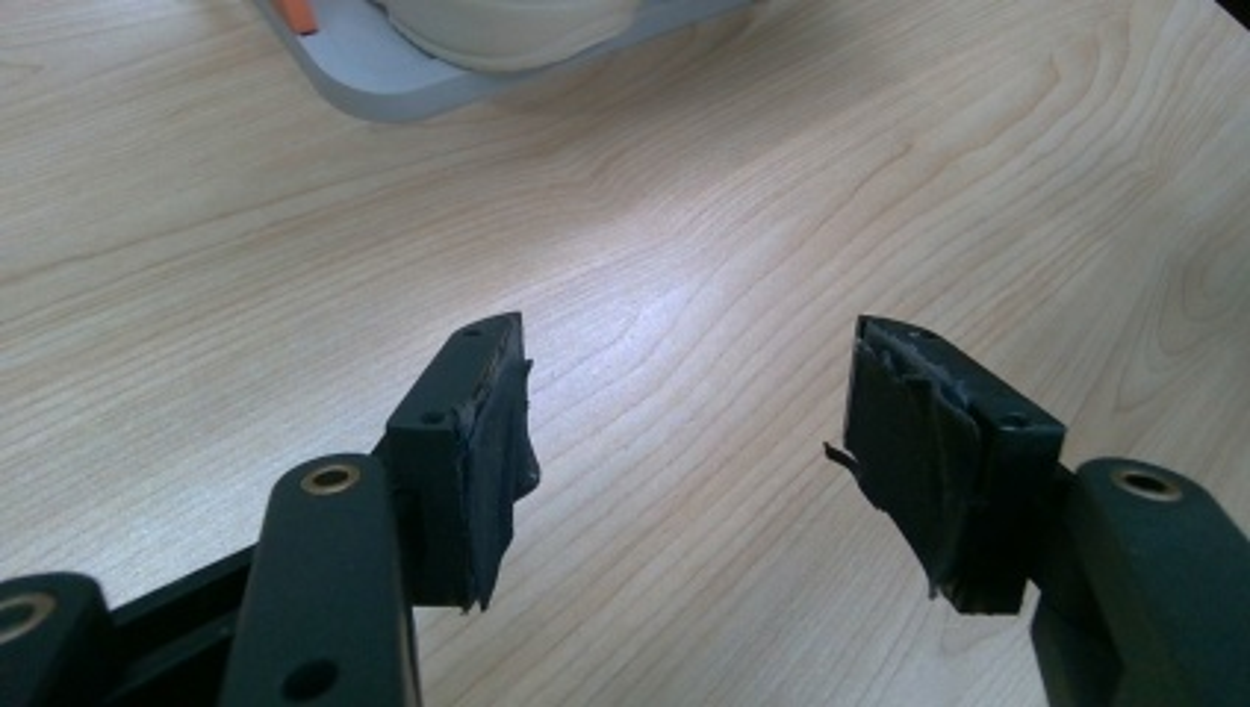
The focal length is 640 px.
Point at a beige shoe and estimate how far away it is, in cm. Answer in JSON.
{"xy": [493, 36], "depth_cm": 18.9}
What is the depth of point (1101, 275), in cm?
26.7
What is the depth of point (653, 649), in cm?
15.8
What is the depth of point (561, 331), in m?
0.187
